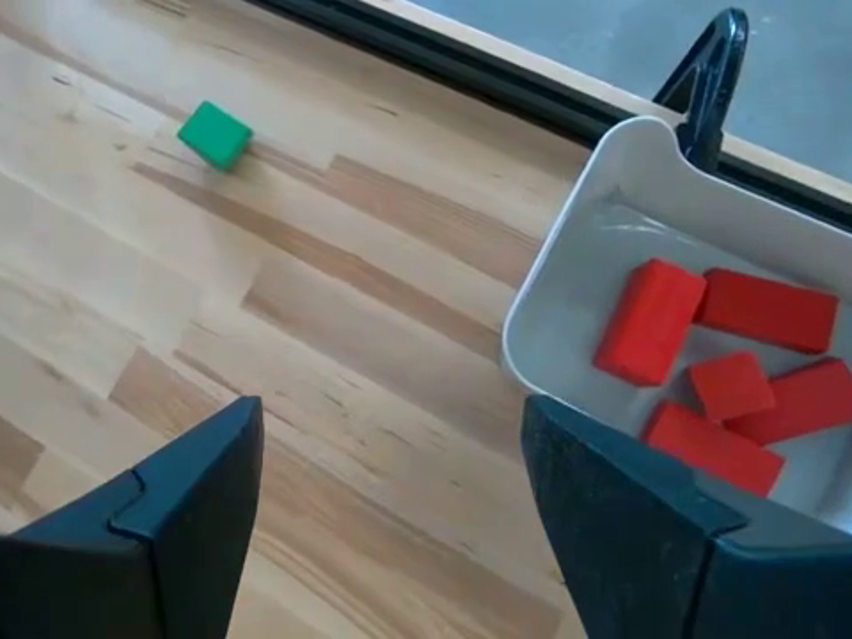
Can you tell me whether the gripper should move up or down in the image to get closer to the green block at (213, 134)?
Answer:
up
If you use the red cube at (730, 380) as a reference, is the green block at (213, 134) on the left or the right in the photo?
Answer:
left
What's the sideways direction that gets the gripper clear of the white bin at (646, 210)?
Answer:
left
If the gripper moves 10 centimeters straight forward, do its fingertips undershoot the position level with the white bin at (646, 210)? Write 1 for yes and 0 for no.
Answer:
1
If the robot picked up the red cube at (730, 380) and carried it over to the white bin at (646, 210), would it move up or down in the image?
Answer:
up
